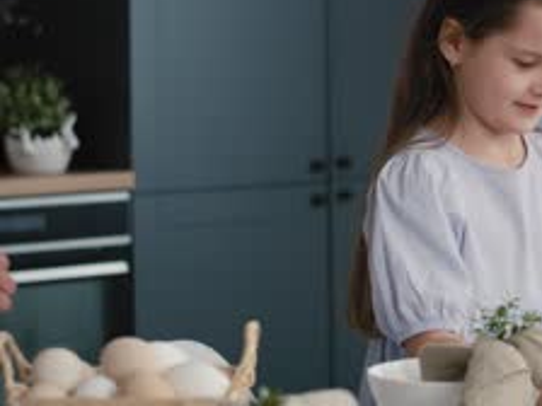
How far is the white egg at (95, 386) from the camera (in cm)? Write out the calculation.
Opposite edges: (76, 387), (117, 389)
Real size ≈ 3.0 cm
Apparent size = √((117 − 76)² + (389 − 387)²) = 41 px
Focal length ≈ 2980 px
Depth = focal length × real size / apparent size = 2980 × 3.0 / 41 = 218.0 cm
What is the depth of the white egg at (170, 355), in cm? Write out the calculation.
Opposite edges: (159, 368), (189, 356)
Real size ≈ 2.4 cm
Apparent size = √((189 − 159)² + (368 − 356)²) = 32 px
Depth = focal length × real size / apparent size = 2980 × 2.4 / 32 = 223.5 cm
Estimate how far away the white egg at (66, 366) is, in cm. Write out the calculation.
Opposite edges: (32, 369), (93, 369)
Real size ≈ 4.6 cm
Apparent size = 93 − 32 = 61 px
Depth = focal length × real size / apparent size = 2980 × 4.6 / 61 = 224.7 cm
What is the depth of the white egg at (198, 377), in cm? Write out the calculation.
Opposite edges: (167, 378), (229, 378)
Real size ≈ 4.7 cm
Apparent size = 229 − 167 = 62 px
Depth = focal length × real size / apparent size = 2980 × 4.7 / 62 = 225.9 cm
